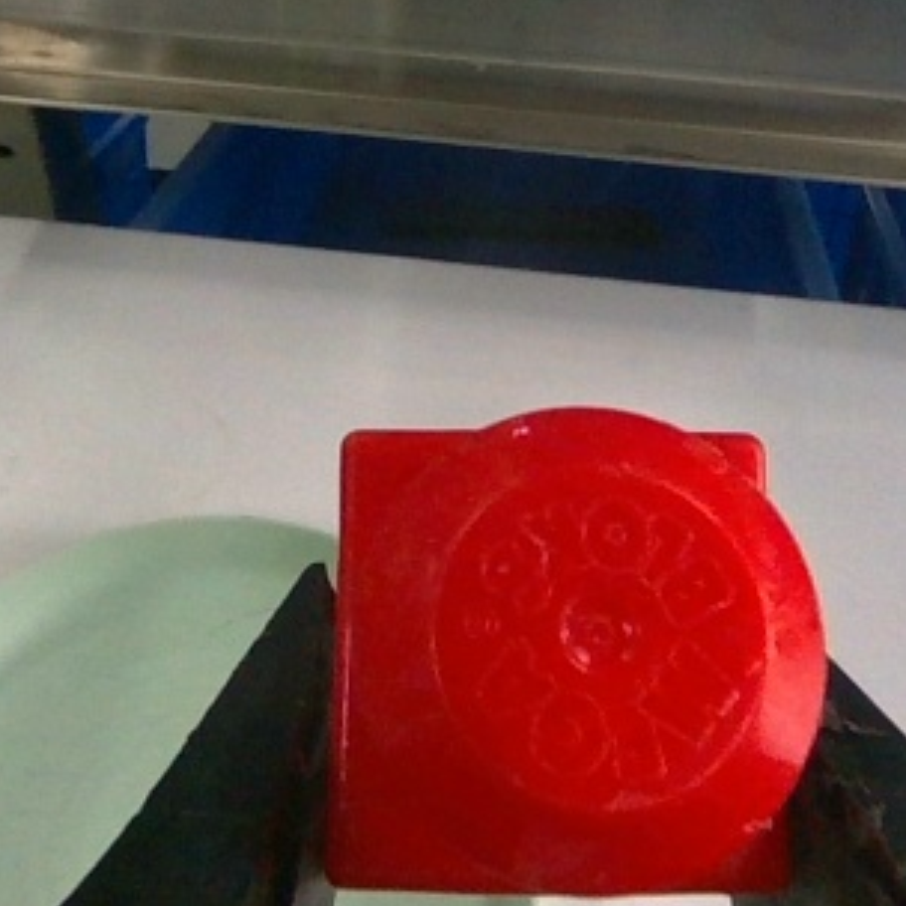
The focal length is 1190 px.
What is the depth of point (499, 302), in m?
0.48
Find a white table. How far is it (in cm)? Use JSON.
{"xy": [192, 374], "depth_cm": 44.5}
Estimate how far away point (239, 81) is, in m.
0.42
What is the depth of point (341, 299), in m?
0.48
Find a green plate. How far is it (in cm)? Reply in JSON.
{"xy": [13, 794], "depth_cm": 31.6}
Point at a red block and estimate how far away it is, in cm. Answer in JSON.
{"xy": [573, 642], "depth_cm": 7.4}
